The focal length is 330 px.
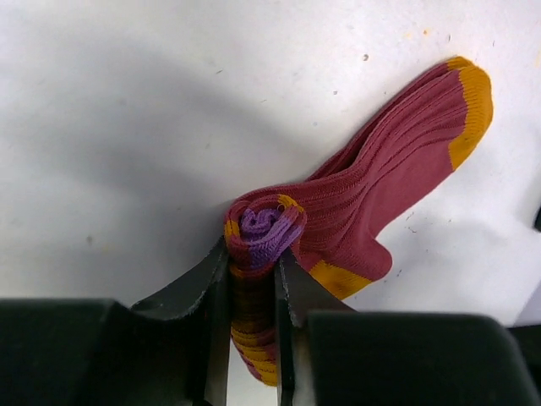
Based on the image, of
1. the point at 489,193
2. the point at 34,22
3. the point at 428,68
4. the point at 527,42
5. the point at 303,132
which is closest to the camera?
the point at 34,22

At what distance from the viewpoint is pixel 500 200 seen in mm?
313

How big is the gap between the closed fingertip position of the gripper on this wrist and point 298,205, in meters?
0.027

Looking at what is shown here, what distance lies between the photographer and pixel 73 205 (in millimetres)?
112

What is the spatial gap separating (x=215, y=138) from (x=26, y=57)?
0.063m

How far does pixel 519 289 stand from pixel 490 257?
199 mm

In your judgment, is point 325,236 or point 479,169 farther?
point 479,169

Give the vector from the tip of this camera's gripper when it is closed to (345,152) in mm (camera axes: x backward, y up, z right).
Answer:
(-20, 45, 45)

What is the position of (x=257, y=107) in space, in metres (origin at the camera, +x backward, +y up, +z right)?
(-0.135, 0.040, -0.005)

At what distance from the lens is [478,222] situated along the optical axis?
1.003 feet

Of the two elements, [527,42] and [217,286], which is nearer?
[217,286]

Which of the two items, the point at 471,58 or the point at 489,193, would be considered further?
the point at 489,193

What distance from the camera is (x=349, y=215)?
0.564 feet

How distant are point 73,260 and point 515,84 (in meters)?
0.301

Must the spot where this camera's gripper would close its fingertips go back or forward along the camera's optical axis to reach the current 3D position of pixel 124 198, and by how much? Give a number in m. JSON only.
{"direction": "back", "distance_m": 0.028}

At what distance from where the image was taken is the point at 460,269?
32.9cm

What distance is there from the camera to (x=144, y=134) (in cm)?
11.6

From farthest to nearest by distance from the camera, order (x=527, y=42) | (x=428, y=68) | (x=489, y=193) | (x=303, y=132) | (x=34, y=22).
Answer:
(x=489, y=193) > (x=527, y=42) > (x=428, y=68) > (x=303, y=132) > (x=34, y=22)

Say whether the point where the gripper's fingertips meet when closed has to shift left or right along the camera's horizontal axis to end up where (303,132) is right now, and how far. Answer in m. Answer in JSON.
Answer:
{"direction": "right", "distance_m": 0.022}

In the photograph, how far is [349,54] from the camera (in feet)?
0.491

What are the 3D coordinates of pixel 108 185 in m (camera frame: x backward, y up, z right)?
(-0.116, 0.007, -0.057)

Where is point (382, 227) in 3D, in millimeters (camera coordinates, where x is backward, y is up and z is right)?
(-205, -14, 70)

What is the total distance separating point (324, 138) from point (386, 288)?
152 millimetres

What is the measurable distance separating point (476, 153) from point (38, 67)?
0.274m

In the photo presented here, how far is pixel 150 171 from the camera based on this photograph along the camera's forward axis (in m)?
0.122

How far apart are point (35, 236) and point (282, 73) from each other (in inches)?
4.29

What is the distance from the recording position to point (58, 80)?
3.80 inches
